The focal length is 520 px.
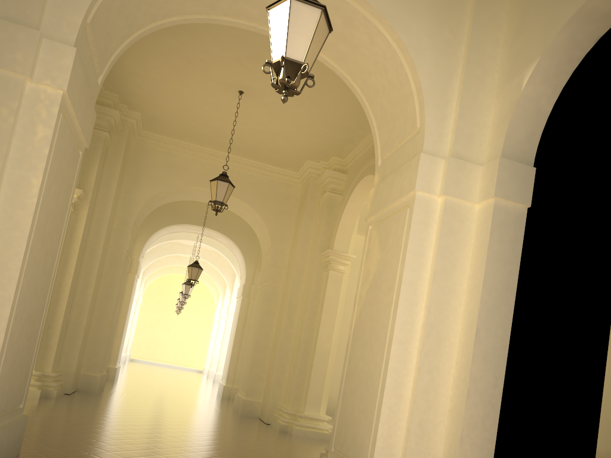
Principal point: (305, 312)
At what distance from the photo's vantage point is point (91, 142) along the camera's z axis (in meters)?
11.2

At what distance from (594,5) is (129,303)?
15398 mm

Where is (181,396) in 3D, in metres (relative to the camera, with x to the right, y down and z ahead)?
(-3.70, 2.53, 15.62)

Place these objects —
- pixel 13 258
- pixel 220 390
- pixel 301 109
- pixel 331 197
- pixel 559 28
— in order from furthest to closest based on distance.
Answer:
pixel 220 390
pixel 331 197
pixel 301 109
pixel 559 28
pixel 13 258

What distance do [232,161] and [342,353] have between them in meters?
8.30

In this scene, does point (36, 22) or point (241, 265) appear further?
point (241, 265)

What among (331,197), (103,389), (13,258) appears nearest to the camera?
(13,258)

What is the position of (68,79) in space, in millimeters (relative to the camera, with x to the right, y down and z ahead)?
(-2159, -2119, 4756)

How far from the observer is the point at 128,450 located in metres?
6.95

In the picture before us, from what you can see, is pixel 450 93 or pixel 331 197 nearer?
pixel 450 93

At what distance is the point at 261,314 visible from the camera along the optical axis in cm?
1376

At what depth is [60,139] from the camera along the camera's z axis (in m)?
5.02

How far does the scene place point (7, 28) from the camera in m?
4.56

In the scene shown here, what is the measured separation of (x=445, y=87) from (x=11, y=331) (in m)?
5.11

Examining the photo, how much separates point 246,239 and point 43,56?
13.6 m

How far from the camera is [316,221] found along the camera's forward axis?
1306 cm

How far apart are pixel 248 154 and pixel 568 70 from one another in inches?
363

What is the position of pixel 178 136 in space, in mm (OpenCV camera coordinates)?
(-3168, -4386, 13056)

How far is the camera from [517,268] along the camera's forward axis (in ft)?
17.9

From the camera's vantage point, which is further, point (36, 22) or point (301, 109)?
point (301, 109)

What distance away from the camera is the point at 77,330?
1165cm

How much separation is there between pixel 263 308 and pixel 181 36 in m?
6.80

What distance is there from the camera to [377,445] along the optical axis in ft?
17.6
